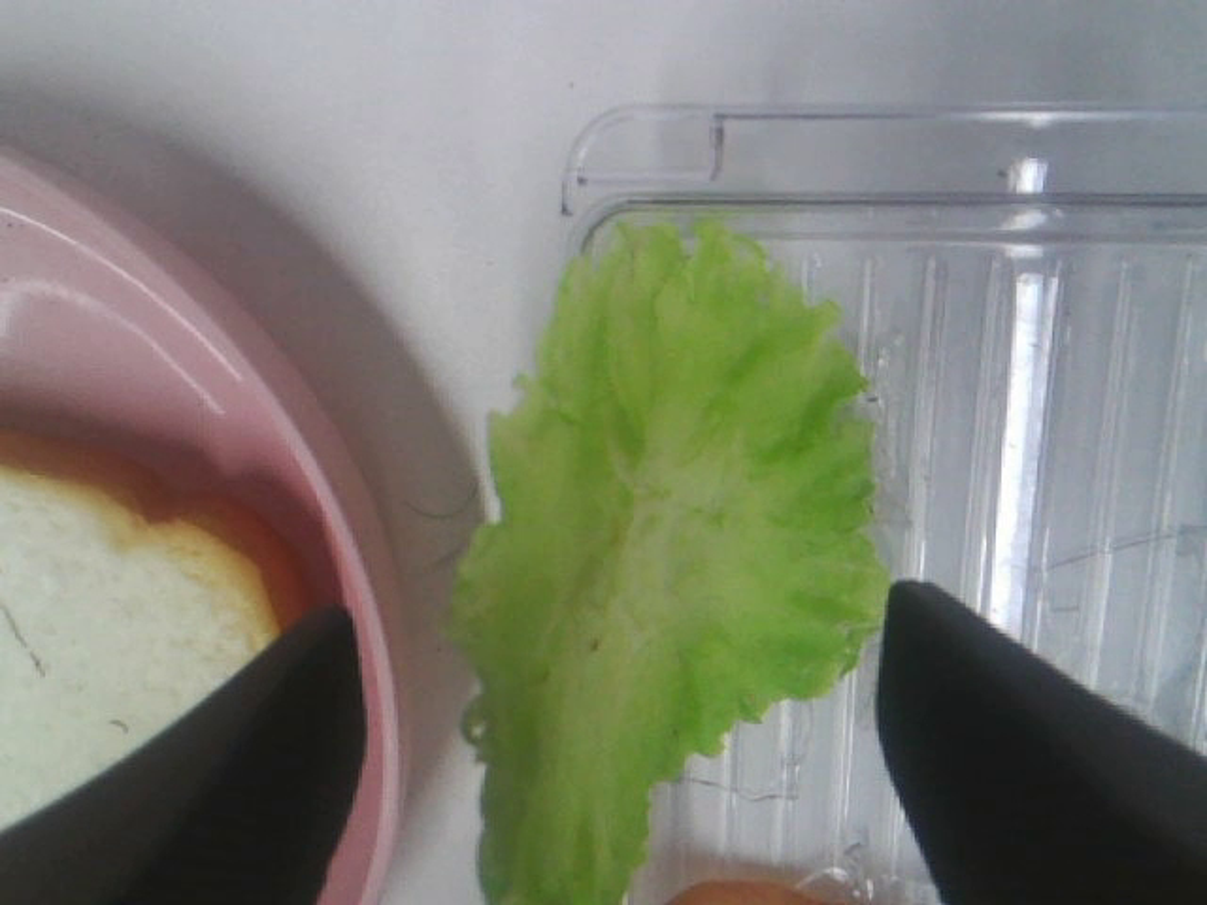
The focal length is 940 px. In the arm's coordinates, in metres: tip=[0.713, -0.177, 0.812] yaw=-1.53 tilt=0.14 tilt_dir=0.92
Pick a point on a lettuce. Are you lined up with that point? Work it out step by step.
Lettuce: at (676, 574)
Spot straight below the gripper: (614, 603)
Offset right in the image ~ 0.010 m
Offset up in the image ~ -0.009 m, ignoring height (the point only appears above the landing spot because of the viewpoint)
Image right, in the arm's axes = (cos(yaw), sin(yaw)) = (cos(-1.53), sin(-1.53)) = (0.041, -0.999)
Image up, in the arm's axes = (-sin(yaw), cos(yaw)) = (0.999, 0.041)
Move = offset right * image right + offset up * image up = 0.010 * (0.041, -0.999) + (-0.009) * (0.999, 0.041) = (-0.009, -0.010) m
Goal = tip + move = (0.713, -0.177) + (-0.009, -0.010) = (0.704, -0.187) m
Distance to move = sqrt((-0.009)**2 + (-0.010)**2) = 0.013 m
Lined up (within 0.02 m)? 0.013 < 0.02, so yes
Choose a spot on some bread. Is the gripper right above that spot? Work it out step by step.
Bread: at (140, 592)
Spot straight below the gripper: (614, 603)
Offset right in the image ~ -0.087 m
Offset up in the image ~ -0.015 m
Image right, in the arm's axes = (cos(yaw), sin(yaw)) = (cos(-1.53), sin(-1.53)) = (0.041, -0.999)
Image up, in the arm's axes = (-sin(yaw), cos(yaw)) = (0.999, 0.041)
Move = offset right * image right + offset up * image up = -0.087 * (0.041, -0.999) + (-0.015) * (0.999, 0.041) = (-0.019, 0.086) m
Goal = tip + move = (0.713, -0.177) + (-0.019, 0.086) = (0.694, -0.091) m
Distance to move = sqrt((-0.019)**2 + 0.086**2) = 0.088 m
Lined up (within 0.02 m)? 0.088 >= 0.02, so no
